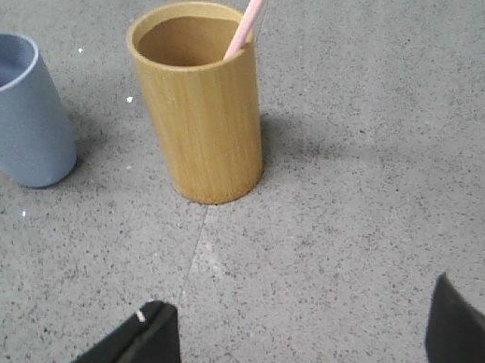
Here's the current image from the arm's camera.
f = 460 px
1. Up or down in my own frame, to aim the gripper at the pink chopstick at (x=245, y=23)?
up
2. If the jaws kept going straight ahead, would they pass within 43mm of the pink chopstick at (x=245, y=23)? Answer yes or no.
no
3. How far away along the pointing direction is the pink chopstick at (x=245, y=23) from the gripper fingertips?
approx. 196mm
